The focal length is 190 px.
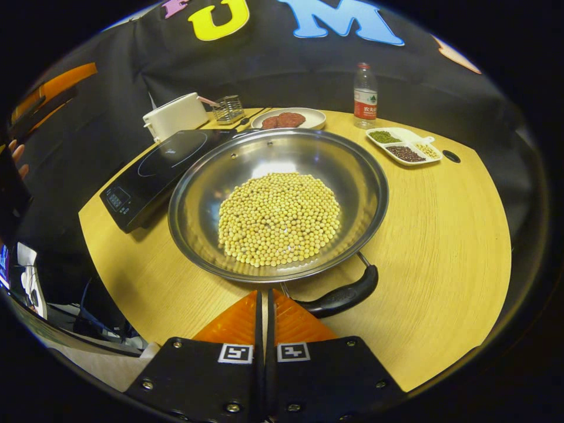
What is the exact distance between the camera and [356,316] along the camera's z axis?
6.23 inches

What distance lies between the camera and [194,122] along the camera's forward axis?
578 millimetres

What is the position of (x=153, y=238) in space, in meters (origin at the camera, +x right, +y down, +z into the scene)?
(-0.217, 0.052, 0.264)

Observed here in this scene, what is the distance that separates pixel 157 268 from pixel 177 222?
104 millimetres

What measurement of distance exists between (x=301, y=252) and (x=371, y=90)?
45.3cm

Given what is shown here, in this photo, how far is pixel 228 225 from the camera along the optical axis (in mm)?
250

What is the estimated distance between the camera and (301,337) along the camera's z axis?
0.078 m

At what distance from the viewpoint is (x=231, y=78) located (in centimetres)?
56.5

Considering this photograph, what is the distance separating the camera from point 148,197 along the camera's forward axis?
0.888 ft

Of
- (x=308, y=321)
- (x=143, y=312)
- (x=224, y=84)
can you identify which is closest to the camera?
(x=308, y=321)

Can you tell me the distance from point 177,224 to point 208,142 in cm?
26.7

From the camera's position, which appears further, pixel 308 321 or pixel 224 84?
pixel 224 84

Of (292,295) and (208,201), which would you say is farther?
(208,201)

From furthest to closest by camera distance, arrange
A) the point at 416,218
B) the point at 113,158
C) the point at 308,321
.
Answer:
the point at 113,158
the point at 416,218
the point at 308,321

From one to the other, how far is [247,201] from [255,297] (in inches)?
7.08

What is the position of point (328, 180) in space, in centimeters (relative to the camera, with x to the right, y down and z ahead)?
(7.0, -5.2, 27.6)

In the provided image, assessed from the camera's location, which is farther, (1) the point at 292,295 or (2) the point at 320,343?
(1) the point at 292,295

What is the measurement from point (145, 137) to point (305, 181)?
1158 mm

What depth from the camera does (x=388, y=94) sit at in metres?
0.397

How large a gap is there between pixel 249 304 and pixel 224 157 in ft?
0.835

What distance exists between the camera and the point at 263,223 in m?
0.246

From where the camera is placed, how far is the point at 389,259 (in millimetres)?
198

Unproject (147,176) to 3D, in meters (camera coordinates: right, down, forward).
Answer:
(-0.277, -0.086, 0.317)
